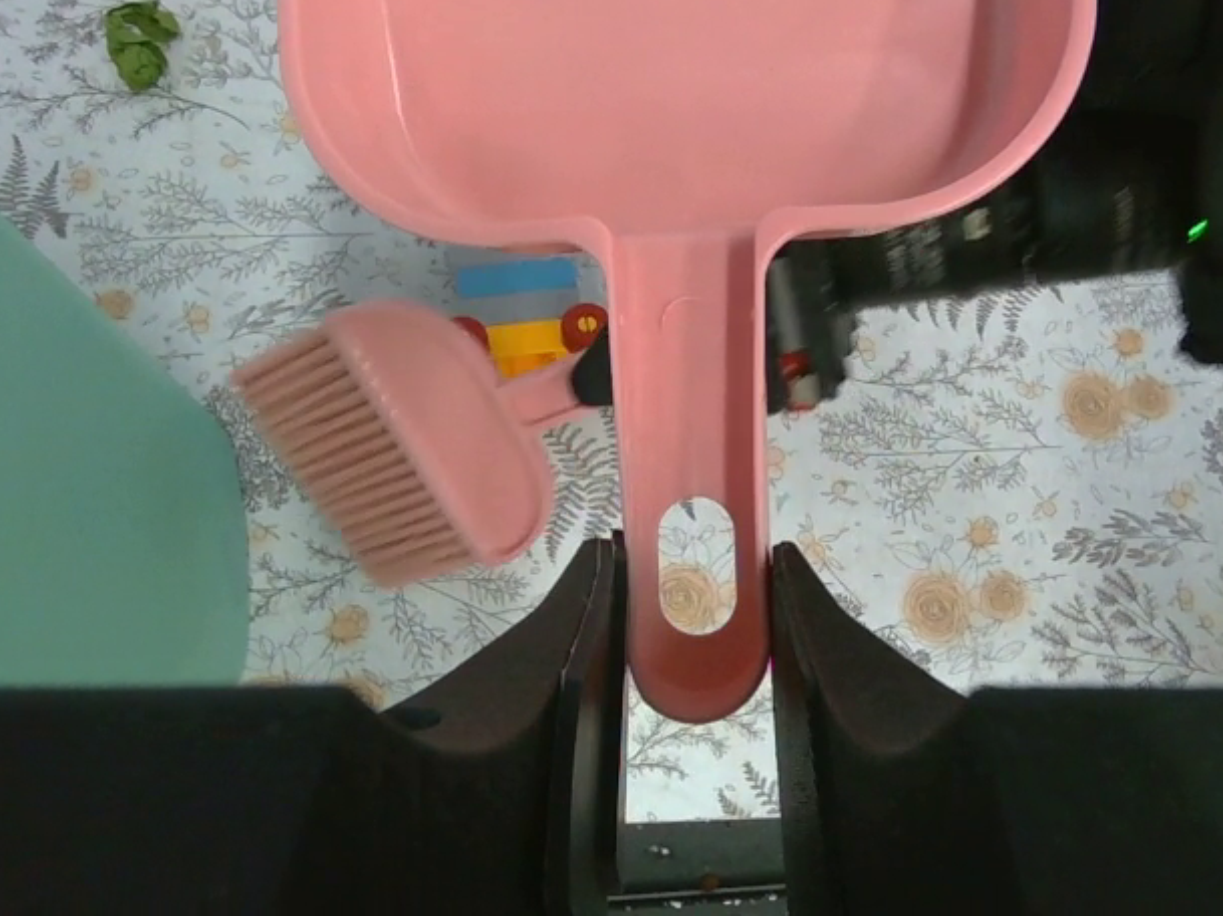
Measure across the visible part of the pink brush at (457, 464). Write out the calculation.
True size ≈ 11.5 cm
Edge pixels: (362, 304), (513, 558)
Apparent size = √((513 - 362)² + (558 - 304)²) = 295 px
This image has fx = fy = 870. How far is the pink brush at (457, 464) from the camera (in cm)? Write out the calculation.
Distance from the camera = focal length · true size / apparent size = 870 · 11.5 / 295 = 33.9 cm
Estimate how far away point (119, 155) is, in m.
0.490
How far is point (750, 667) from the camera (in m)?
0.139
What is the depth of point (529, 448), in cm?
33.4
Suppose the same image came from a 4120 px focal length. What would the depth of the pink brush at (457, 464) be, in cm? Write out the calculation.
Distance from the camera = focal length · true size / apparent size = 4120 · 11.5 / 295 = 160.6 cm
